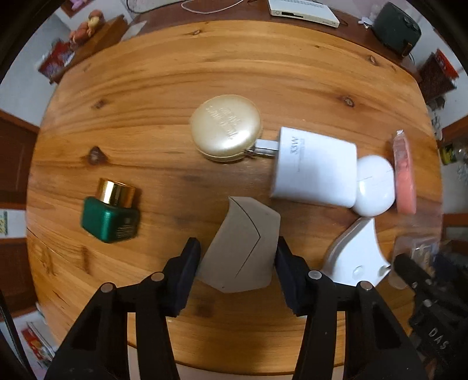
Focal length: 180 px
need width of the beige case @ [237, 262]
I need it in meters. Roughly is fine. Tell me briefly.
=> The estimated width of the beige case @ [237, 262] is 0.04 meters.
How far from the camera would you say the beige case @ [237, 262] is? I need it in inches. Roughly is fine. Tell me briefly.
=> Looking through the camera, the beige case @ [237, 262] is about 4 inches away.
